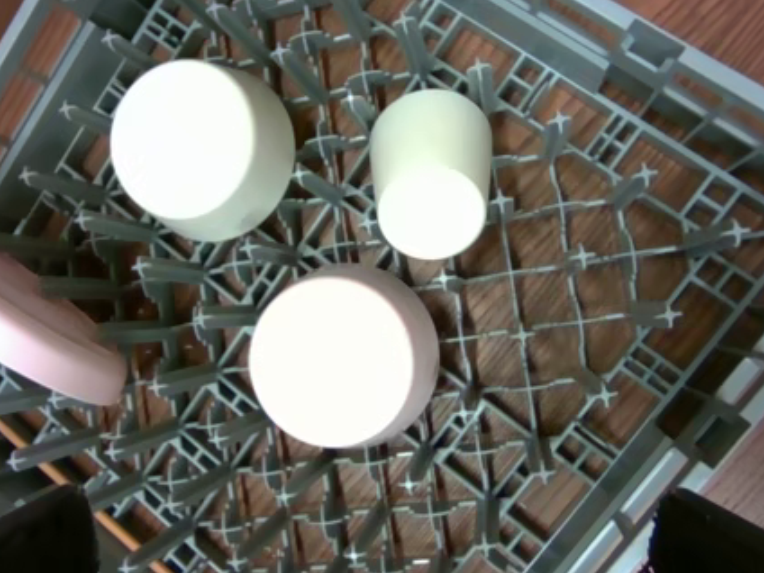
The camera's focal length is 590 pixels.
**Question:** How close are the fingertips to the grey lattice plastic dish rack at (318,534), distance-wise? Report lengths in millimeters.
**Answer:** 353 mm

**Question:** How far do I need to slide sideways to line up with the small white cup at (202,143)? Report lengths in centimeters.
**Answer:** Left: 10.5 cm

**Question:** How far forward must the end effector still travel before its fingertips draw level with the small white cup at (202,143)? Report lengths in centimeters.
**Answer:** 29.1 cm

